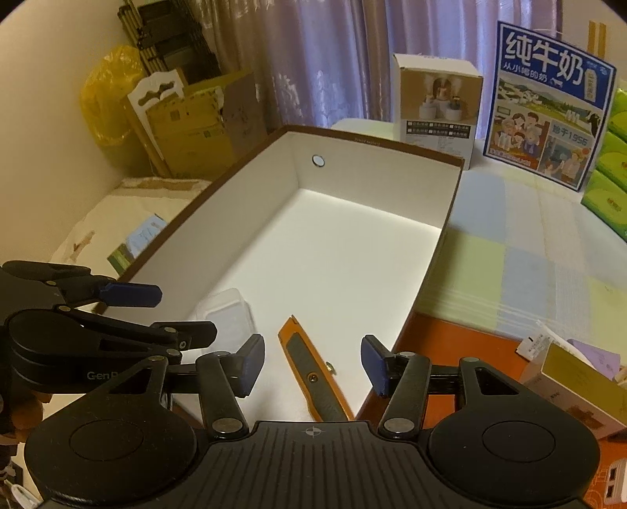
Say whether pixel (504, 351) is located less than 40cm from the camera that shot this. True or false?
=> true
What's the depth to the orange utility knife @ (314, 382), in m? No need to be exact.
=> It's about 0.26m away.
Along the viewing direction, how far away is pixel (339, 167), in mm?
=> Estimated at 391mm.
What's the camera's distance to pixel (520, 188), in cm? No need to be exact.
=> Its depth is about 41cm.
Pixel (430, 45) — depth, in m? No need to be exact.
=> Pixel (430, 45) sits about 0.97m away.
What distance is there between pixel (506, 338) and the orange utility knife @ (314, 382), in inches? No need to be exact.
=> I'd say 8in.
